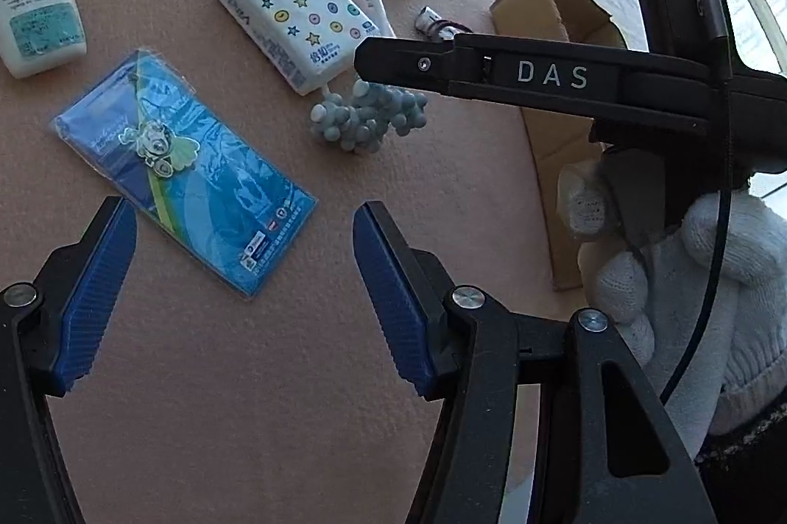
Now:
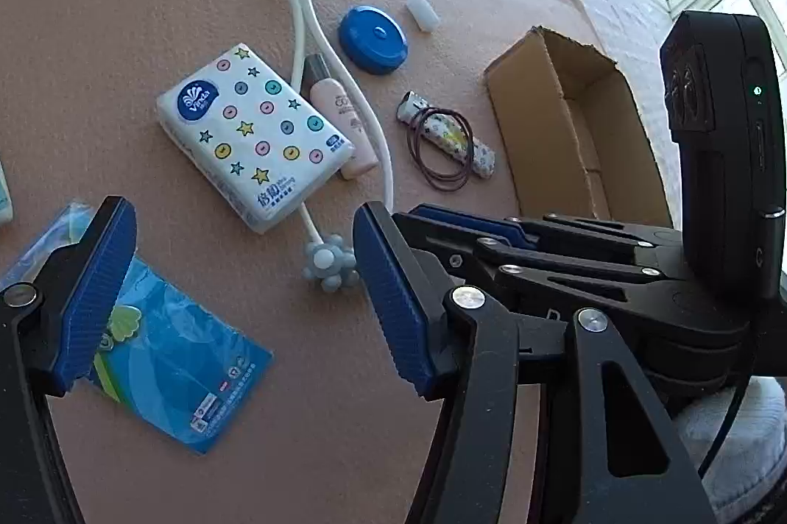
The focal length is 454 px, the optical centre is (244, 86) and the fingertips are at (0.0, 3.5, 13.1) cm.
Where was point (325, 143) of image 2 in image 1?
[361, 25]
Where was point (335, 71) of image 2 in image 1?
out of view
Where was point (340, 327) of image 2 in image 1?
[372, 188]
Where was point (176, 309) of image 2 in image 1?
[230, 148]
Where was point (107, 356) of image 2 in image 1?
[165, 184]
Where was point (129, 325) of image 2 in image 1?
[188, 155]
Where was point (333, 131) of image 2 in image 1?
[366, 18]
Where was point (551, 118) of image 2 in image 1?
[551, 37]
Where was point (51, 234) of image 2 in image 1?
[118, 77]
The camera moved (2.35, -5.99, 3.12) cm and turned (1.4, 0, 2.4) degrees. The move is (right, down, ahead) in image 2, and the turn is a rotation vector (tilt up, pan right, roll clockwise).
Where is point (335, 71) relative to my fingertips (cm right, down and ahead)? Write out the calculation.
Match in image 1: out of view, so can't triangulate
Depth: about 25.9 cm
Right of the camera = (x - centre x) * depth / focal length = (335 - 244) * 25.9 / 454 = 5.2 cm
Down from the camera = (y - centre y) * depth / focal length = (71 - 86) * 25.9 / 454 = -0.9 cm
Offset = (right, down, depth) - fingertips = (5.2, -0.9, 25.9) - (0.0, 3.5, 13.1) = (5.2, -4.4, 12.8) cm
Would the fingertips close on that exact spot? no
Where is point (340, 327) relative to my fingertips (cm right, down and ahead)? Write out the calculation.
Match in image 1: (372, 188)
Lens distortion: too large to triangulate
Depth: about 19.4 cm
Right of the camera: about 4.6 cm
Down from the camera: about 11.7 cm
Offset = (right, down, depth) - fingertips = (4.6, 11.7, 19.4) - (0.0, 3.5, 13.1) = (4.6, 8.2, 6.3) cm
Would the fingertips close on that exact spot? no
